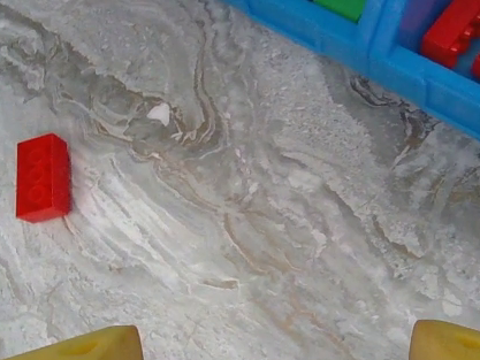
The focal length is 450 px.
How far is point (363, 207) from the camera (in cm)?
30.8
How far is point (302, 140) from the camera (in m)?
0.334
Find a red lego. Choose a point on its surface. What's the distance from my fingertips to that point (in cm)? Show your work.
Where the fingertips would meet: pixel (277, 345), depth ≈ 9.3 cm
Red lego: pixel (44, 163), depth ≈ 34.5 cm
Forward = object depth - fingertip depth = 34.5 - 9.3 = 25.2 cm
Right of the fingertips ≈ -17.7 cm
Down from the fingertips ≈ -4.4 cm
Total distance = √(forward² + right² + down²) = √(25.2² + (-17.7)² + (-4.4)²) = 31.1 cm
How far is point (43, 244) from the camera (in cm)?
34.5
